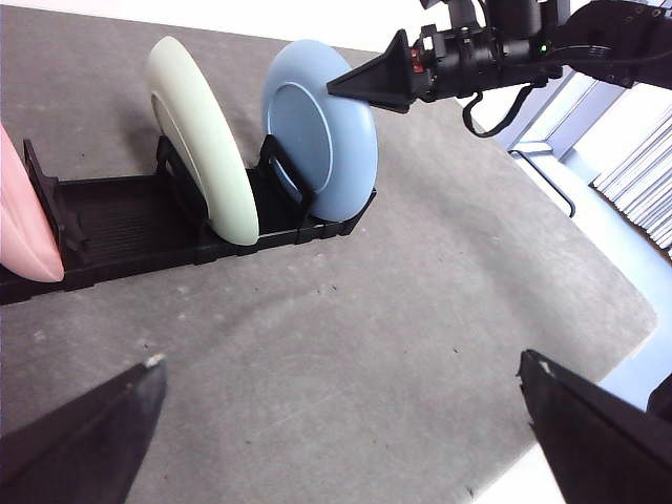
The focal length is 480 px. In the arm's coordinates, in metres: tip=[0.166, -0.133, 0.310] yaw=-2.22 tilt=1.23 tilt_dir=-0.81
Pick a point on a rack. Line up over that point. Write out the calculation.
Rack: pixel (125, 225)
Spot straight below the gripper: below the image
Offset right in the image ≈ -0.125 m
Offset up in the image ≈ 0.305 m
Image right, in the arm's axes = (cos(yaw), sin(yaw)) = (cos(-2.22), sin(-2.22)) = (-0.605, -0.797)
Image up, in the arm's axes = (-sin(yaw), cos(yaw)) = (0.797, -0.605)
Move = offset right * image right + offset up * image up = -0.125 * (-0.605, -0.797) + 0.305 * (0.797, -0.605) = (0.319, -0.085) m
New position = tip + move = (0.166, -0.133) + (0.319, -0.085) = (0.485, -0.218) m
Distance to move = sqrt(0.319^2 + (-0.085)^2) = 0.330 m
Lined up to begin with (within 0.02 m)? 0.330 >= 0.02, so no
